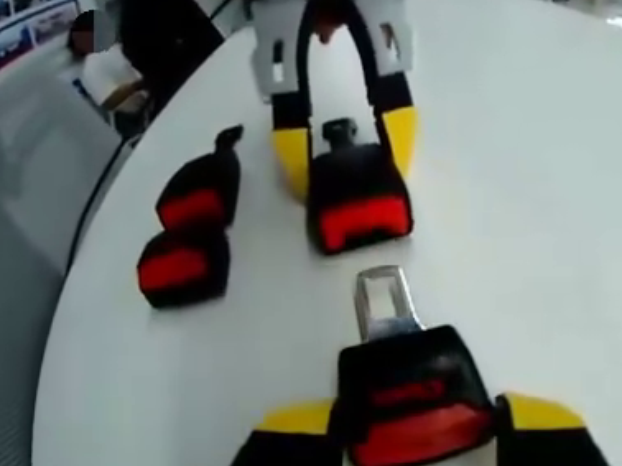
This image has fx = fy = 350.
Distance of the surface at 384,61 from the lens (inches)? No need to be exact. Digits only.

7

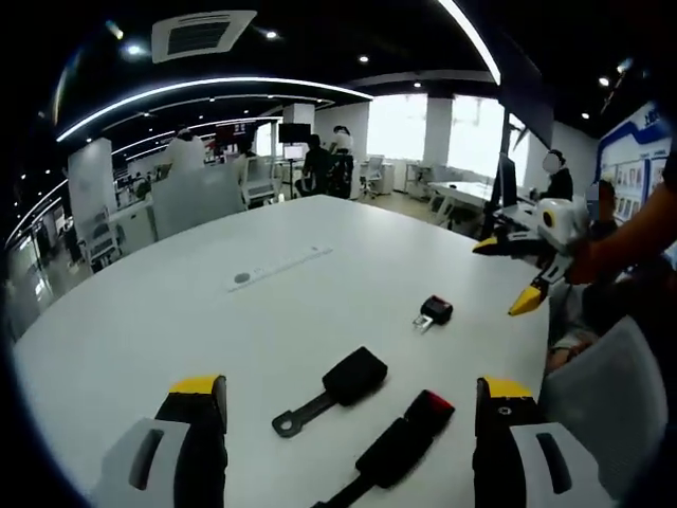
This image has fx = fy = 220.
Distance of the surface at 200,114 from the lens (inches)? No need to be exact. Digits only.

158

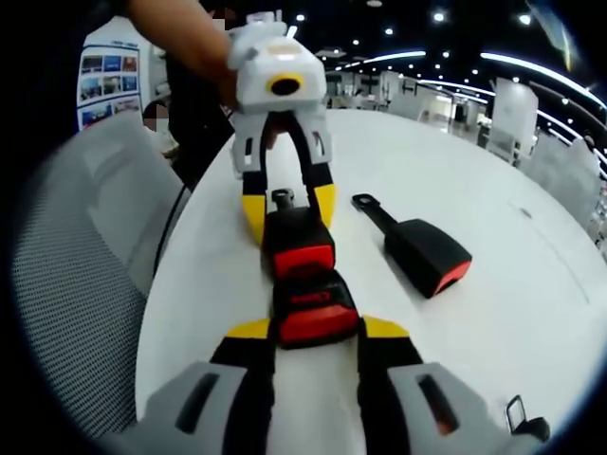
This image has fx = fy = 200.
Distance of the surface at 453,117 from the lens (inches)? No need to be exact. Digits only.

154

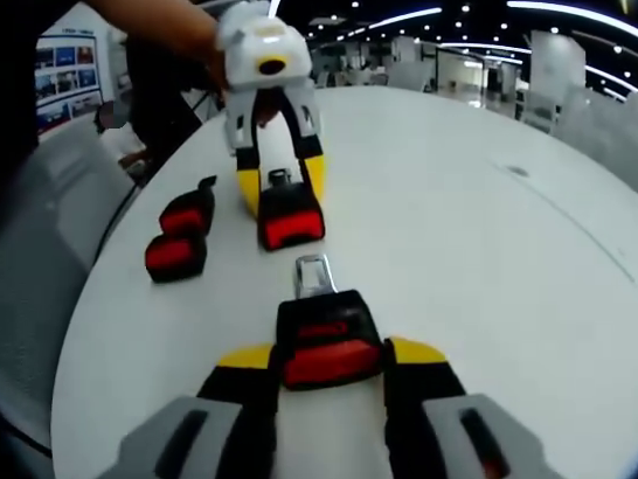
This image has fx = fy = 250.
Distance of the surface at 293,353 from the lens (inches)? No need to be exact. Digits only.

4

